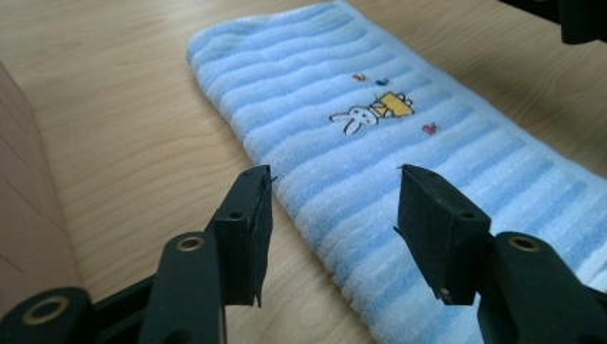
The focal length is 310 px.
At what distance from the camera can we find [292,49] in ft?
0.751

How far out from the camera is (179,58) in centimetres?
24.5

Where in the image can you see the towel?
(400, 144)

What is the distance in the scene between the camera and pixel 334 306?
0.440ft

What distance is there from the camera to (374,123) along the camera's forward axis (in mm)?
184

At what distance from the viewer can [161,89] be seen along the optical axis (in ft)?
0.722

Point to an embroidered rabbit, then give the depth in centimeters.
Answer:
(355,121), 18.3 centimeters

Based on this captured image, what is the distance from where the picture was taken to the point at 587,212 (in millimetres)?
157

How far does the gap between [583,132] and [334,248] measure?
20.1cm

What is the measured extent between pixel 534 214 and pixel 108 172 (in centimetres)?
22.8

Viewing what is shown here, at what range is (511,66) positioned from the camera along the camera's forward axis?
0.256 meters

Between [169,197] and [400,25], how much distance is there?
10.06 inches

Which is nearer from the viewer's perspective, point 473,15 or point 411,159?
point 411,159

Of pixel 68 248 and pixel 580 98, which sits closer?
pixel 68 248

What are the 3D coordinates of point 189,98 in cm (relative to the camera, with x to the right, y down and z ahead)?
(-7.9, -5.1, 21.5)

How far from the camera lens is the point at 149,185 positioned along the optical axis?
6.64 inches

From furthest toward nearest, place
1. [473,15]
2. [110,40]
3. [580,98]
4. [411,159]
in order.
[473,15] → [110,40] → [580,98] → [411,159]

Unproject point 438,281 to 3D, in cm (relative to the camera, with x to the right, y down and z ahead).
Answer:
(3.4, 2.7, 7.7)
